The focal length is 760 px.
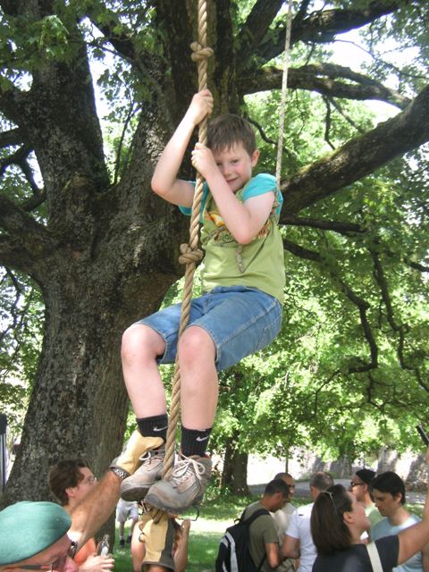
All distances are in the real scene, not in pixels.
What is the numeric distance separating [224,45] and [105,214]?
8.86ft

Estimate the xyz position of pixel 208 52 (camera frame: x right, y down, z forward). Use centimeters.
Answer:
(-3, -102, 334)

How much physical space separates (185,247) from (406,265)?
6.32 meters

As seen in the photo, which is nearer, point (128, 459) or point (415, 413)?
point (128, 459)

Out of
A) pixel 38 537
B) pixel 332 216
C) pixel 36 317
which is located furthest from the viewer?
pixel 36 317

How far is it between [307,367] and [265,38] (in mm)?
10305

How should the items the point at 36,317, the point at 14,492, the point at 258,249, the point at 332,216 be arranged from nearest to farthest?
1. the point at 258,249
2. the point at 14,492
3. the point at 332,216
4. the point at 36,317

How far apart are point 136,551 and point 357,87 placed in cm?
628

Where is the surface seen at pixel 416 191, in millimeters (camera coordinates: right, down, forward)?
(2352, -1096, 8883)

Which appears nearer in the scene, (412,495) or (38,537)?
(38,537)

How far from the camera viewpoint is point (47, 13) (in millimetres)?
7562

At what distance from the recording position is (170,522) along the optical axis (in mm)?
3014

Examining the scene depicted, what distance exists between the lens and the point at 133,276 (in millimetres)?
6703

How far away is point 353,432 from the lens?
58.9 ft

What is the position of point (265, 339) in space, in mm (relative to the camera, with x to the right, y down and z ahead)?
(216, 223, 3211)

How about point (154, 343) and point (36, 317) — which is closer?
point (154, 343)

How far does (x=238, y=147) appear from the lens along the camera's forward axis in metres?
3.21

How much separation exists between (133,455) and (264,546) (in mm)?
2934

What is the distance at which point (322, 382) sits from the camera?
13.3 m

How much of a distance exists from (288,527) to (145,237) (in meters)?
2.69

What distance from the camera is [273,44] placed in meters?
8.45

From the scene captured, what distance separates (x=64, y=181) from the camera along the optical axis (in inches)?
296

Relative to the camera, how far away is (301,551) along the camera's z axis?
5652 millimetres
